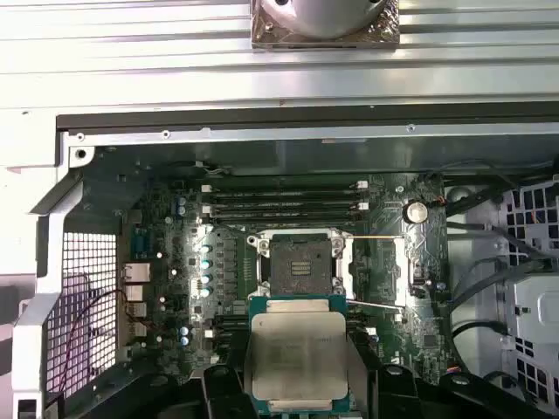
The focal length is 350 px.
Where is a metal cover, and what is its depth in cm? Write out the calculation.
Position in the image: (300, 361)
Edge pixels: (298, 312), (300, 399)
Apparent size = √((300 - 298)² + (399 - 312)²) = 87 px
Physical size ≈ 3.8 cm
Depth = focal length · physical size / apparent size = 350 · 3.8 / 87 = 15.3 cm
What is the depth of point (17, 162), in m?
0.197
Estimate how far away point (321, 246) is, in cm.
33.2
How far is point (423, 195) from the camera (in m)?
0.338
